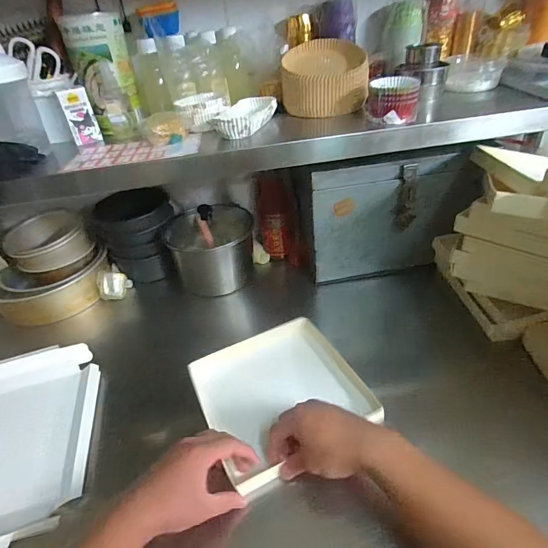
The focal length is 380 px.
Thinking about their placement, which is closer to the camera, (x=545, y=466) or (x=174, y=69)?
(x=545, y=466)

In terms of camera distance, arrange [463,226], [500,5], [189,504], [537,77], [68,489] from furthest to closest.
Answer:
[500,5] → [537,77] → [463,226] → [68,489] → [189,504]

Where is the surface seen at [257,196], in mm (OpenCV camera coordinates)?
(-37, -171, 825)

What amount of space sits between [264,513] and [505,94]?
2.626ft

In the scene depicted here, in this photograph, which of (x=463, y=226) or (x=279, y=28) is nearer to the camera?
(x=463, y=226)

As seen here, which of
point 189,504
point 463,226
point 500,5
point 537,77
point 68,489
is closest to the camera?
point 189,504

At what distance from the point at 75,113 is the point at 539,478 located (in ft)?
2.893

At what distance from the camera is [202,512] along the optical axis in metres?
0.418

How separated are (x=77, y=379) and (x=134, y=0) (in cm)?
67.4

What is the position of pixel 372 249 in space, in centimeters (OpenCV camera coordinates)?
(19.7, -4.8, 75.5)

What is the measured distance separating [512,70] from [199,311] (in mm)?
780

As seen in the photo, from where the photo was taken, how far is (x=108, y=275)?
78.7 cm

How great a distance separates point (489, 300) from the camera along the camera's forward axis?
23.58 inches

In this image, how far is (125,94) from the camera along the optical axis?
662mm

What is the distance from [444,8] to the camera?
0.688m

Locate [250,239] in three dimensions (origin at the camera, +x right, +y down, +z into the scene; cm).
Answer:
(-5.0, -7.4, 80.5)

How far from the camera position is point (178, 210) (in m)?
0.899

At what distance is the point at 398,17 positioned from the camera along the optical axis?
695mm

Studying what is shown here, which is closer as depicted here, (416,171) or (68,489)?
(68,489)

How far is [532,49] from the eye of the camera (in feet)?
2.232

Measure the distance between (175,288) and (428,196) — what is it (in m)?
0.572

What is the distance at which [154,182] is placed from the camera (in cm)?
87.4

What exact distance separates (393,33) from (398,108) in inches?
9.77
